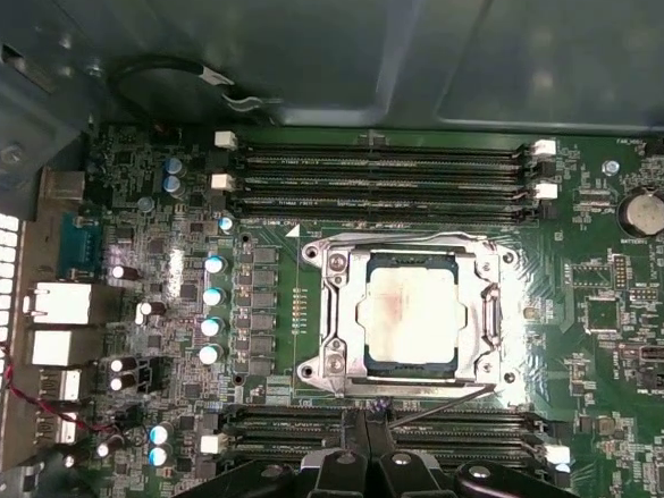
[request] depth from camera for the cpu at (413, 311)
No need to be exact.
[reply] The cpu at (413, 311) sits about 21 centimetres away.
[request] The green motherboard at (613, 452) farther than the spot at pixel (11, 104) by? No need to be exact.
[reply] About 6 centimetres.
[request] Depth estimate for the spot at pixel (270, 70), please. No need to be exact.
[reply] Looks like 18 centimetres.
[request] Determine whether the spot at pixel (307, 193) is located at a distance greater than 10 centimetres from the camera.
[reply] Yes
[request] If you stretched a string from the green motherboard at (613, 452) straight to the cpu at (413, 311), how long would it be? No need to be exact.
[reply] Best guess: 11 centimetres.
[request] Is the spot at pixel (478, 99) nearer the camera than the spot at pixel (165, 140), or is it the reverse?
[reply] Going with the spot at pixel (478, 99).
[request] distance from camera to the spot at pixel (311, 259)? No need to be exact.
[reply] It's about 22 centimetres away.
